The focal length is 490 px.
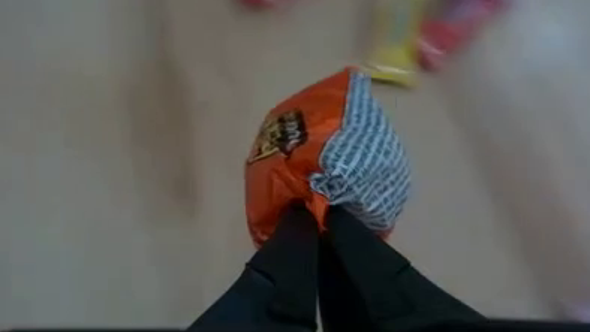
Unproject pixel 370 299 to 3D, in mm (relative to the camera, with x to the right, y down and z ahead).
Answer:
(10, 18, 67)

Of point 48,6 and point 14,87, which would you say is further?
point 48,6

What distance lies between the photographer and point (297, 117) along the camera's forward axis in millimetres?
124

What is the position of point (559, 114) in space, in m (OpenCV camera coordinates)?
(0.117, -0.023, 0.224)

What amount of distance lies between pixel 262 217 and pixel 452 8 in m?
0.173

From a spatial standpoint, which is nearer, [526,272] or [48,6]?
[526,272]

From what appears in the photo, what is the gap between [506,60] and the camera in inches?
9.31

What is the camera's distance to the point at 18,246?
157 mm

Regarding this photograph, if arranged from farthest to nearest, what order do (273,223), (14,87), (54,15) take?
(54,15) → (14,87) → (273,223)

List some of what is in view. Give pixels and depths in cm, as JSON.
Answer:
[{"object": "orange candy", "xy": [319, 153], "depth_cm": 11.0}]

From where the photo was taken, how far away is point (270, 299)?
65mm

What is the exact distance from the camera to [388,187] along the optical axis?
0.387 feet

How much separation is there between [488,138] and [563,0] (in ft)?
0.369

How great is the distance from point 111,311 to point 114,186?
0.045 m

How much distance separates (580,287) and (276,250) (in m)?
0.149

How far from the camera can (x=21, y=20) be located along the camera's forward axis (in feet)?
0.667

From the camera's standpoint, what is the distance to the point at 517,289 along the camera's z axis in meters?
0.179

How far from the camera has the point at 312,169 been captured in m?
0.107
